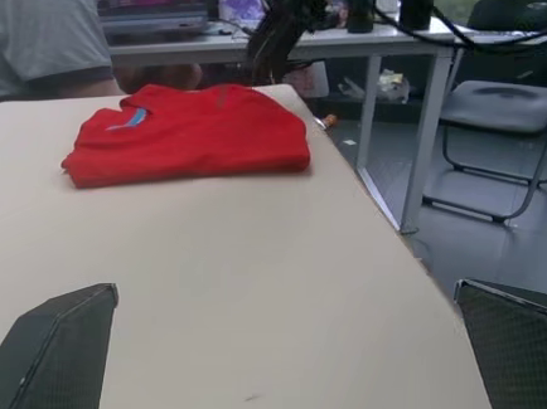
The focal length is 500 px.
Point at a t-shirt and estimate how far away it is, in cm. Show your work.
Pixel: (188, 139)
Opposite edges: (76, 139), (302, 121)
Size in the image = sqrt((302 - 76)**2 + (139 - 121)**2) = 227 px
True size ~ 21.6 cm
Distance from the camera = focal length * true size / size in the image = 500 * 21.6 / 227 = 47.6 cm
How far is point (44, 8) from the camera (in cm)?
85.5
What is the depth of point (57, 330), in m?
0.072
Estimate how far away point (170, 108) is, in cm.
51.7
